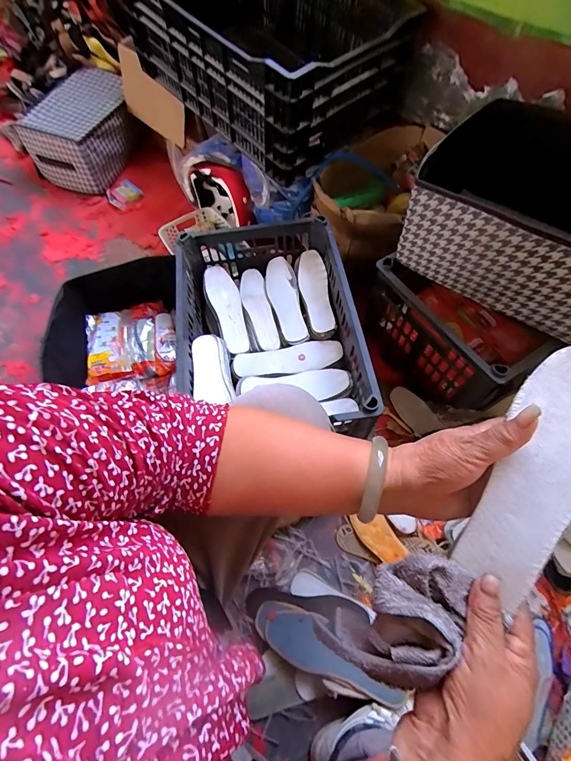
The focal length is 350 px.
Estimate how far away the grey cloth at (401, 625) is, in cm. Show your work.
Edge pixels: (312, 621), (465, 621)
Real size ≈ 12.0 cm
Apparent size = 465 - 312 = 153 px
Depth = focal length * real size / apparent size = 350 * 12.0 / 153 = 27.5 cm
